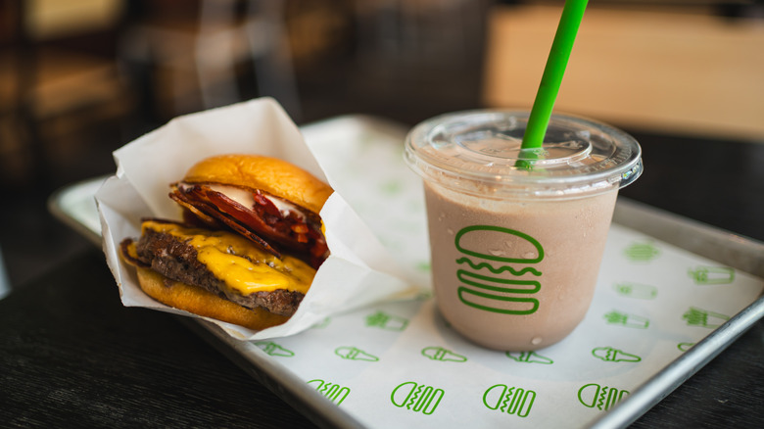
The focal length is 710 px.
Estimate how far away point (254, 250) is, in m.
0.316
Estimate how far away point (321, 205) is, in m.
0.325
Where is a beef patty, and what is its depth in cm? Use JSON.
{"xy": [198, 273], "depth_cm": 30.3}
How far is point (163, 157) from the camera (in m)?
0.360
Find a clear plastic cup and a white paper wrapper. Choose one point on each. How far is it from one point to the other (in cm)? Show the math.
Clear plastic cup: pixel (518, 220), depth ≈ 29.2 cm
White paper wrapper: pixel (246, 136), depth ≈ 37.1 cm
Offset across the image ≈ 13.4 cm
Depth offset = 37.1 − 29.2 = 7.9 cm
Distance = √(offset across the image² + depth offset²) = √(13.4² + 7.9²) = 15.6 cm
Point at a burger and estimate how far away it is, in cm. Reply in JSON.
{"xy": [235, 242], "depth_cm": 31.6}
